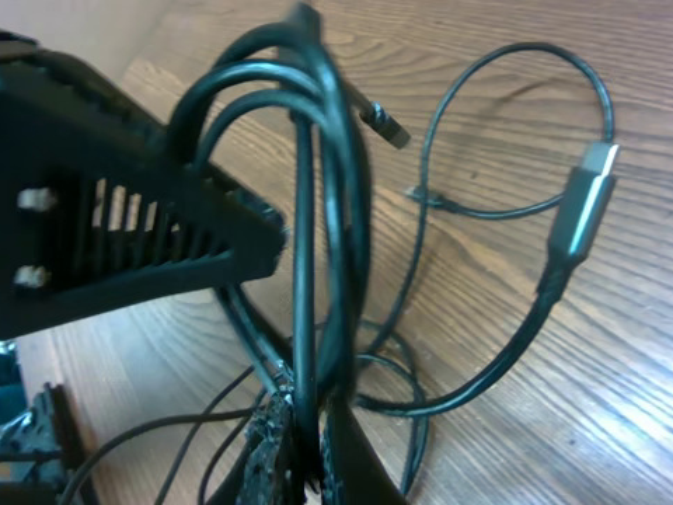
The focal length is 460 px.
From the camera's viewpoint, the closer of the spot at (383, 94) and the spot at (220, 202) is the spot at (220, 202).
The straight-line distance between the spot at (272, 101) and the spot at (505, 434) is 22.2 centimetres.
Comparing the spot at (129, 23) with the spot at (272, 101), the object at greater depth is the spot at (129, 23).
From the viewpoint, the spot at (404, 32) is farther than the spot at (505, 434) by approximately 15.9 centimetres.
The distance from the camera to the spot at (658, 227) is 24.5 centimetres.
